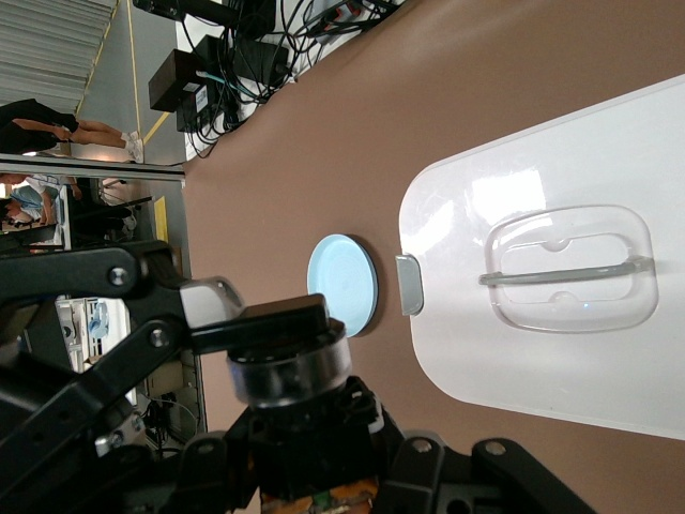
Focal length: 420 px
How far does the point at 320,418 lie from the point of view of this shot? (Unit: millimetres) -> 110 mm
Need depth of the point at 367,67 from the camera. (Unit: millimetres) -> 683 mm
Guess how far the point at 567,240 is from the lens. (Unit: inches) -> 12.6 in
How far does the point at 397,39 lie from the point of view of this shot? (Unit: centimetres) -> 63.2 cm
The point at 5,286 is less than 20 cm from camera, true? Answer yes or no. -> yes
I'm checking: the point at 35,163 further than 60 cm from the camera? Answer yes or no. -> yes
